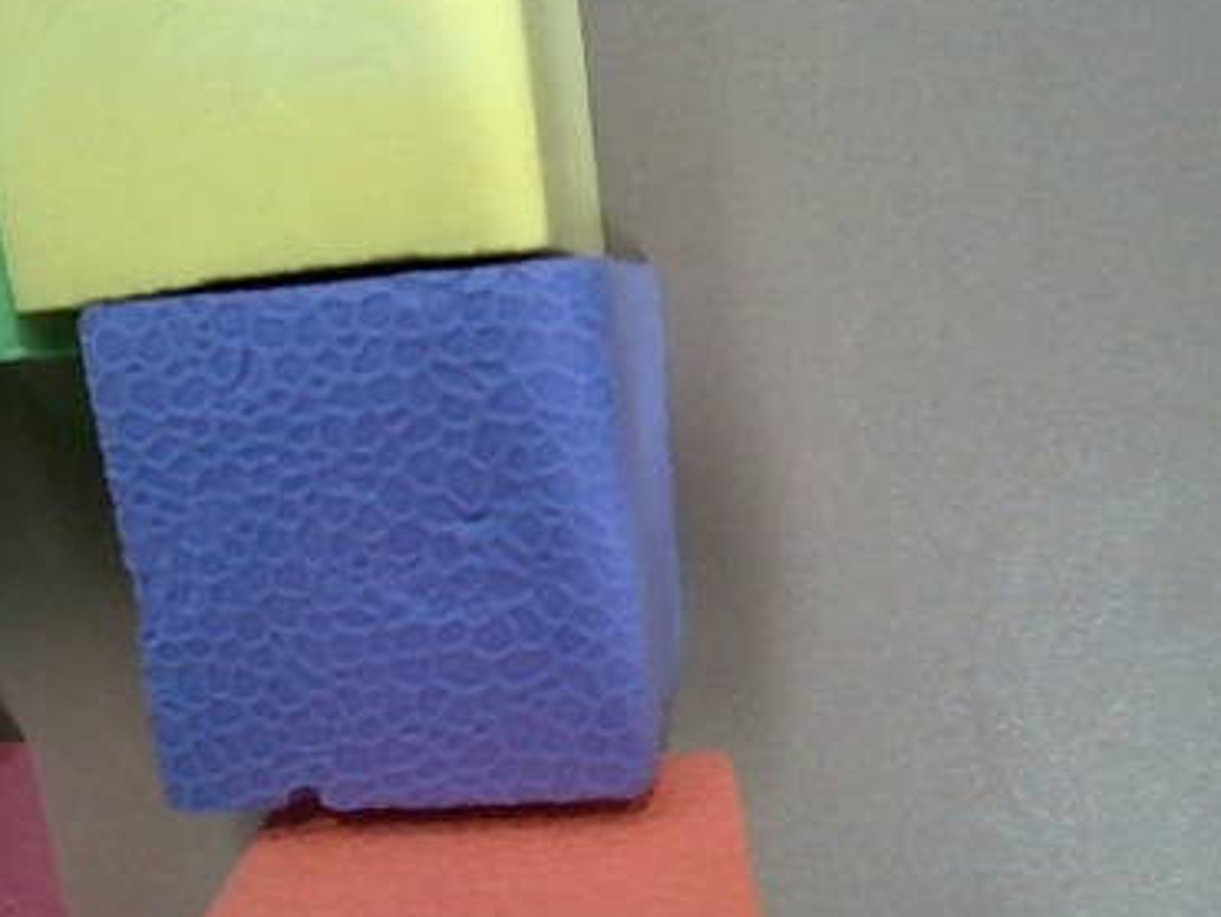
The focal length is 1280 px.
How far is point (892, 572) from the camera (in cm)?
19.3
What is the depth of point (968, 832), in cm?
20.2
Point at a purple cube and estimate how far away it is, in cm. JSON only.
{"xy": [394, 479], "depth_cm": 13.6}
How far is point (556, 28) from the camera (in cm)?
15.1
